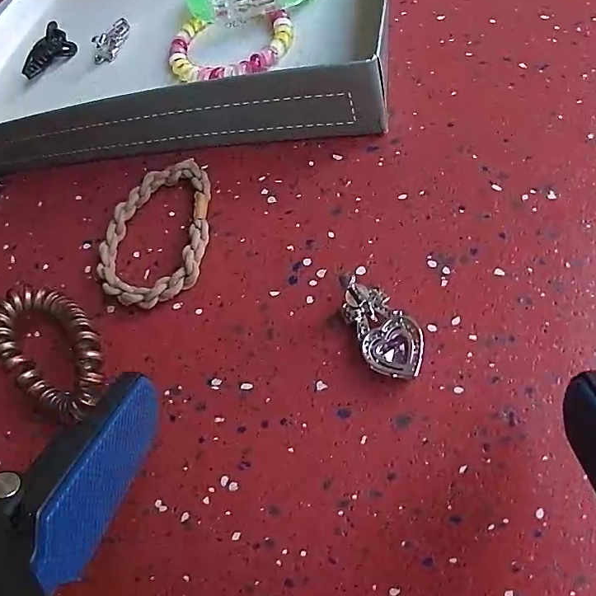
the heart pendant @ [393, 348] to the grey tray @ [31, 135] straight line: 18.5cm.
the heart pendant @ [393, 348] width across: 1.8cm.
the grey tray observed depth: 19.5cm.
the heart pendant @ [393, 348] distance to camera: 14.3cm.
